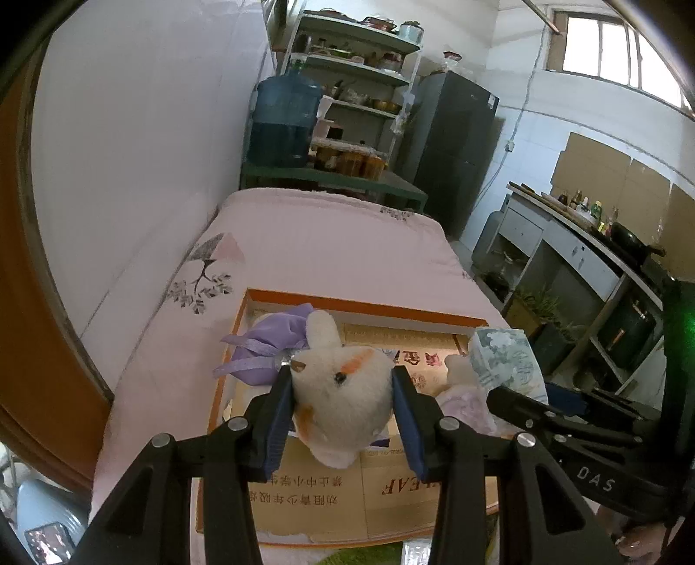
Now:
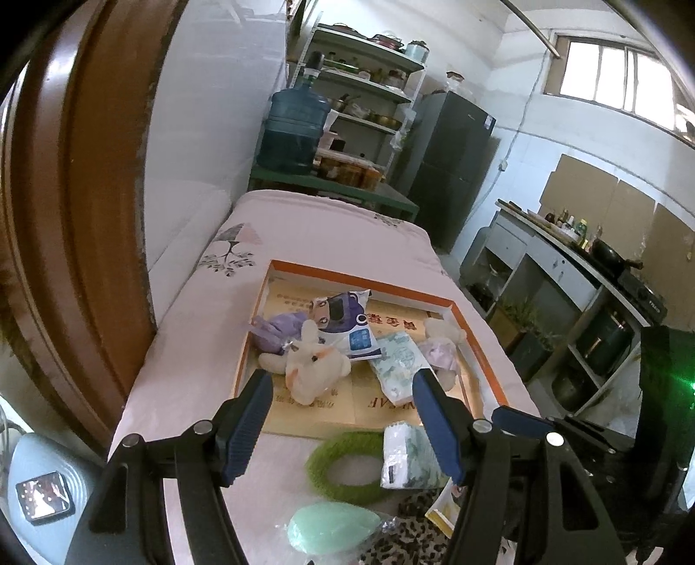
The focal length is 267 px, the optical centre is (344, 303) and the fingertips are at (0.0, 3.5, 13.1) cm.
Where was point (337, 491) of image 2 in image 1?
out of view
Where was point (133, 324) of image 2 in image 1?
[75, 402]
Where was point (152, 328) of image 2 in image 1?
[105, 398]
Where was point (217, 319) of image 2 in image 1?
[181, 381]
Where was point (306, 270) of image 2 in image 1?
[294, 299]
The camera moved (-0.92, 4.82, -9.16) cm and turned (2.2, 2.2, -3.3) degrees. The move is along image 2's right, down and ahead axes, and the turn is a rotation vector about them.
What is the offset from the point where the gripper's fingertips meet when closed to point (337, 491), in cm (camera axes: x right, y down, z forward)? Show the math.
Match in image 1: out of view, so can't triangulate
Estimated depth ≈ 16.3 cm
Right of the camera ≈ -0.5 cm
Down from the camera ≈ 13.9 cm
From the fingertips = (right, down, depth) − fingertips = (-0.5, 13.9, 16.3) − (0.0, 3.5, 13.1) = (-0.5, 10.4, 3.2) cm
Would closing now pinch that exact spot? no
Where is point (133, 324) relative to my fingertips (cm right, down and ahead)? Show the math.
Match in image 1: (75, 402)
Lens distortion: too large to triangulate
Estimated depth ≈ 18.3 cm
Right of the camera ≈ -18.8 cm
Down from the camera ≈ 1.8 cm
From the fingertips = (right, down, depth) − fingertips = (-18.8, 1.8, 18.3) − (0.0, 3.5, 13.1) = (-18.8, -1.7, 5.2) cm
Would closing now pinch that exact spot? no
